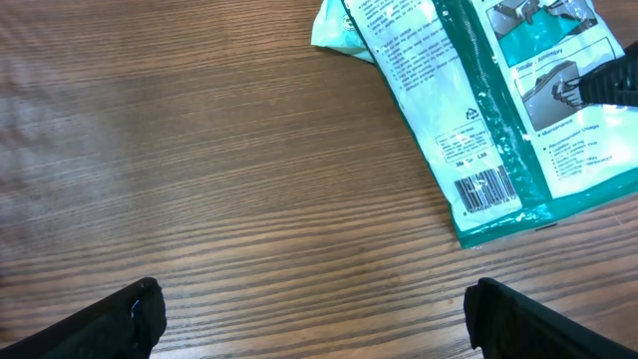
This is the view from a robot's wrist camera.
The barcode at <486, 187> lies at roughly 23.6 cm from the camera.
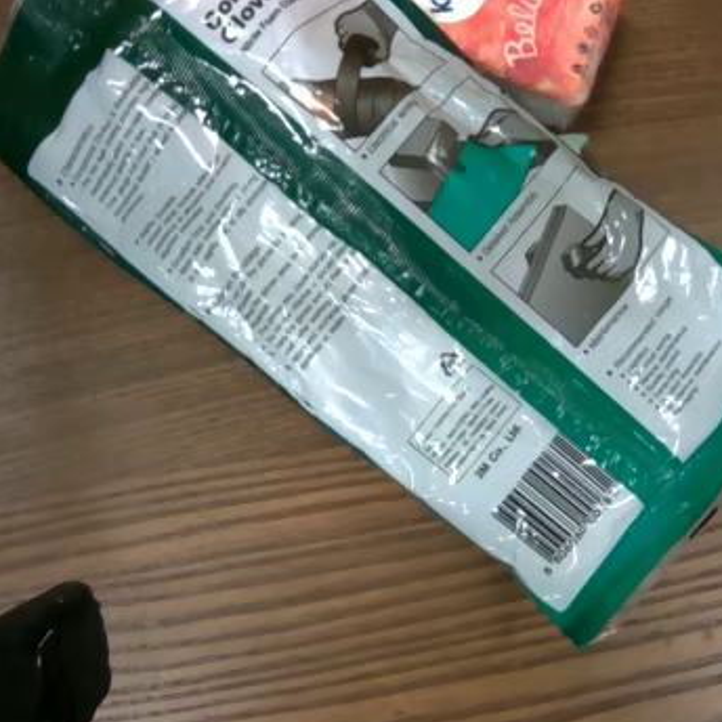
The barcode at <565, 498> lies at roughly 23.1 cm from the camera.
